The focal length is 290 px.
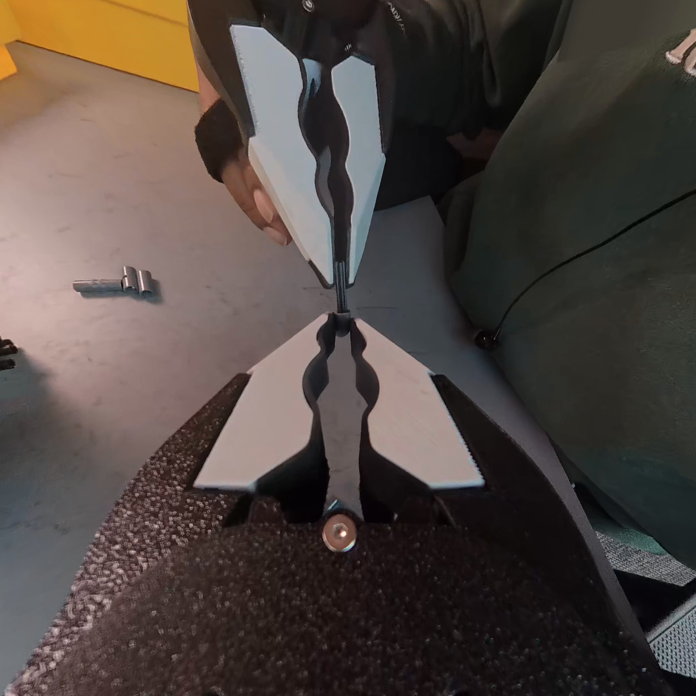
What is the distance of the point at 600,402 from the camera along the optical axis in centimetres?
15.8

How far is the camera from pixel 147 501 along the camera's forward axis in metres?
0.060

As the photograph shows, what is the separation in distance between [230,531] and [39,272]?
0.221m

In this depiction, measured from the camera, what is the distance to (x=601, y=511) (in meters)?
0.213

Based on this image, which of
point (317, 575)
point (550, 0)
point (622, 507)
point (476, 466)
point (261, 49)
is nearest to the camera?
point (317, 575)

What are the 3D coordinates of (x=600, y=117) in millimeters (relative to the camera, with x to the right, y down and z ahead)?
(132, -120, 152)

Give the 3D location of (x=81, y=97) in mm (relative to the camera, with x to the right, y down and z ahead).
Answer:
(-233, -219, 255)

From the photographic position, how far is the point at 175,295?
0.187 metres

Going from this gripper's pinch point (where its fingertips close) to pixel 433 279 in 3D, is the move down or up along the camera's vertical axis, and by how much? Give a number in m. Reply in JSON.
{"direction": "up", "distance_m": 0.042}

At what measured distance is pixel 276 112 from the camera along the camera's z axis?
0.116 metres

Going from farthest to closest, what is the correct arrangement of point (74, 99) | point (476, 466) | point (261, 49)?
point (74, 99), point (261, 49), point (476, 466)

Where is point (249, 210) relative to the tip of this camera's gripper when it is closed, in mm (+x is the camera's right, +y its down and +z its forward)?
(-52, -59, 3)

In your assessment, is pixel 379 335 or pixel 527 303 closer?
pixel 379 335

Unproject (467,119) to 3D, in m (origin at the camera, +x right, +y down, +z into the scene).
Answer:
(0.119, -0.228, 0.291)

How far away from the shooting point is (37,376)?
0.493 ft

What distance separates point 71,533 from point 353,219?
183 mm

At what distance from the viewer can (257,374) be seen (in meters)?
0.096

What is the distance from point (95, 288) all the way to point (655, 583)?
1.566ft

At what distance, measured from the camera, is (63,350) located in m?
0.159

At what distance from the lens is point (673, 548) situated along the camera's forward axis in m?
0.165

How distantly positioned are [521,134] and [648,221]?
109 mm

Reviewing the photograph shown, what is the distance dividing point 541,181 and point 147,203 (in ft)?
0.885

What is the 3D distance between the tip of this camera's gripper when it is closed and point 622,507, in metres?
0.202

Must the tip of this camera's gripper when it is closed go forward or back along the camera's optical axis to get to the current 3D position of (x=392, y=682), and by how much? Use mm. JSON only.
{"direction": "back", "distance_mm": 115}

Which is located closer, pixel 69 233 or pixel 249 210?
pixel 249 210

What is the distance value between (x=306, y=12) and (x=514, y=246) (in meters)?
0.161
